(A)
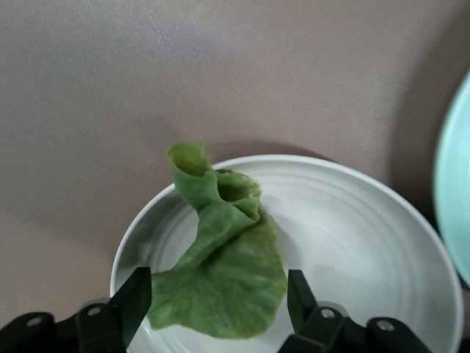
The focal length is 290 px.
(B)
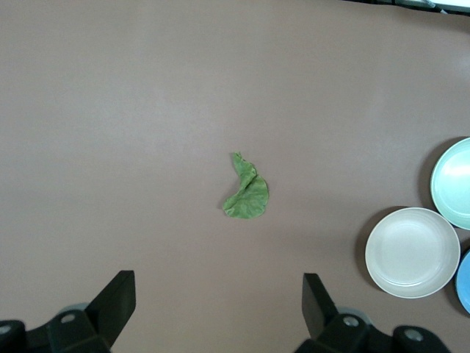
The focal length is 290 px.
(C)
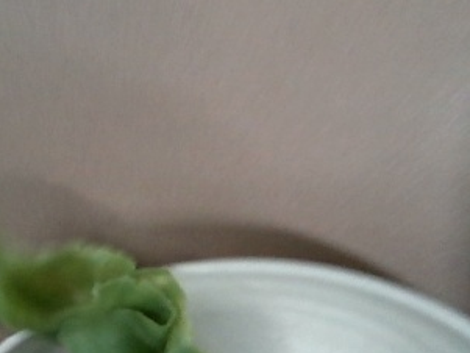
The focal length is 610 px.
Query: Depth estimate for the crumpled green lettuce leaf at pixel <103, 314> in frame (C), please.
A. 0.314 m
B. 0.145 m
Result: B
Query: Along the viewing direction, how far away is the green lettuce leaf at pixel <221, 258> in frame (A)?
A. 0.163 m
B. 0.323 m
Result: A
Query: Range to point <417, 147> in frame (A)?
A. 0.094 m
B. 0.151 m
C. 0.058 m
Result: B
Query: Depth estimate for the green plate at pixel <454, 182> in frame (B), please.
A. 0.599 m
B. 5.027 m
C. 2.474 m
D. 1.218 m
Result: A
